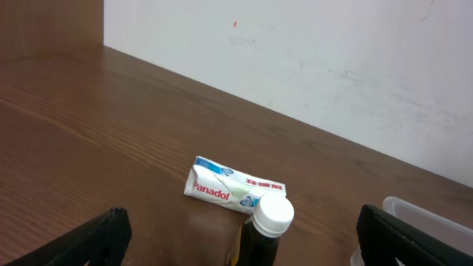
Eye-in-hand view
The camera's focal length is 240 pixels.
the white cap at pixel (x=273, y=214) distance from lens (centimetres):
18
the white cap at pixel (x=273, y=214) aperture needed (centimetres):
3
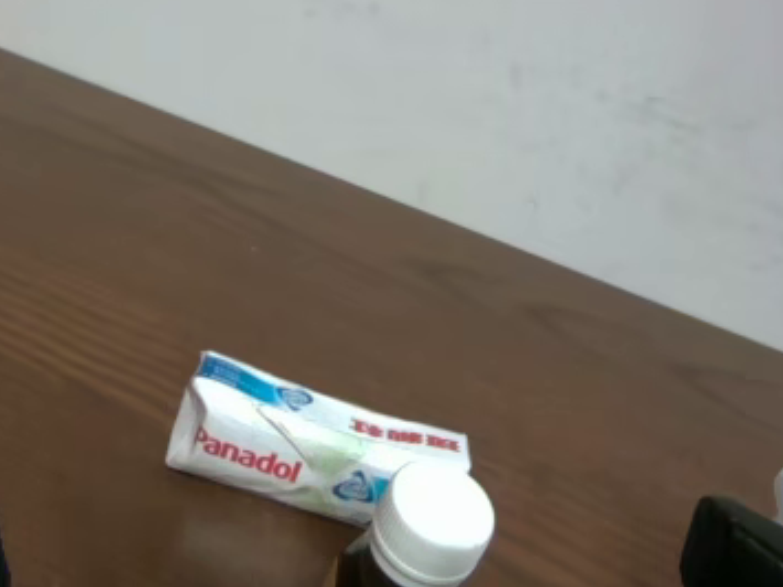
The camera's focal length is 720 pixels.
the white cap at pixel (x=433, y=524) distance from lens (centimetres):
18
